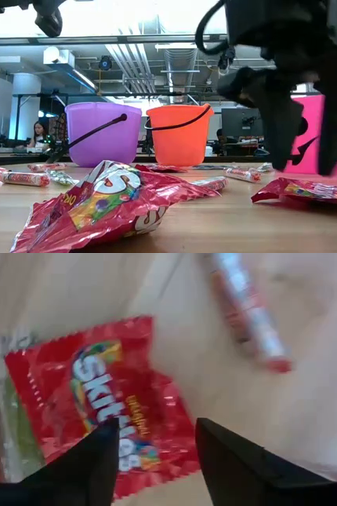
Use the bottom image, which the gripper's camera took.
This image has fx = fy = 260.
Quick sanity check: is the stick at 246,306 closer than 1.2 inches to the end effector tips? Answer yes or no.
no
